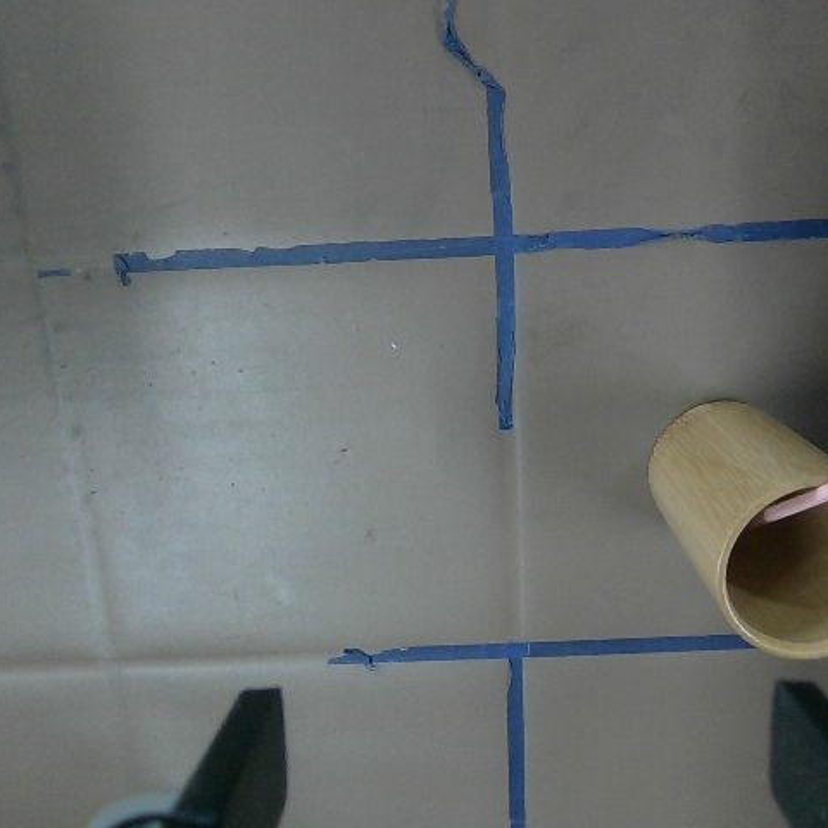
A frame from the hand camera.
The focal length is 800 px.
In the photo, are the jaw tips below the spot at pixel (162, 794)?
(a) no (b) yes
(a)
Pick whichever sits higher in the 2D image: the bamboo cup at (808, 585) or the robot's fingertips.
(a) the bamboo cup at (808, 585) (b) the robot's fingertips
(a)
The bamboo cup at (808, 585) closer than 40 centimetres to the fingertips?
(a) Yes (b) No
(a)
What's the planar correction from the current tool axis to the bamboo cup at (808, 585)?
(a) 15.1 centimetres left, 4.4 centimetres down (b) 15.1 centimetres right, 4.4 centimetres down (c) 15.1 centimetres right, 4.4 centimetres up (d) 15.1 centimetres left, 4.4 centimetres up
(b)
